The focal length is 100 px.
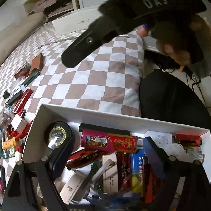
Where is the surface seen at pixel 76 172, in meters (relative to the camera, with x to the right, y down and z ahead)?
(-0.040, 0.090, 0.108)

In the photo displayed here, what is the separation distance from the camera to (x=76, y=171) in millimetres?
114

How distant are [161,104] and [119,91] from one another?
0.087 meters

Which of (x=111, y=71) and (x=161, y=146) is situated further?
(x=111, y=71)

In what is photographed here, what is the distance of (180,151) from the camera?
0.095 meters

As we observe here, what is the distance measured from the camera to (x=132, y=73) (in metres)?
0.213

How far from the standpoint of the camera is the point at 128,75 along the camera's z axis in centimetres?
20.7

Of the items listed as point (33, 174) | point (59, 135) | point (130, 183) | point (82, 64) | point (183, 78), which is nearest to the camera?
point (33, 174)

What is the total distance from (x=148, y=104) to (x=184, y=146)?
0.362 feet

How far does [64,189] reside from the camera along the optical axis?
0.091 m

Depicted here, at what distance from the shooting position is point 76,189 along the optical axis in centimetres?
9.3

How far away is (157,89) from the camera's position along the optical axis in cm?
19.0

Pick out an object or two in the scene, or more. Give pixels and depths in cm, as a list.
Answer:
- red tube (109,142): 12.6 cm
- white box (92,113): 12.8 cm

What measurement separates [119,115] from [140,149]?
0.064 metres

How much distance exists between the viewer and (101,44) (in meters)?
0.067

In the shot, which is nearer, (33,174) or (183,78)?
(33,174)

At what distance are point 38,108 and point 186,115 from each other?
32.9cm

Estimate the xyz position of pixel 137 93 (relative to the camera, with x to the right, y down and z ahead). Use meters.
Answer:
(0.067, -0.025, 0.197)
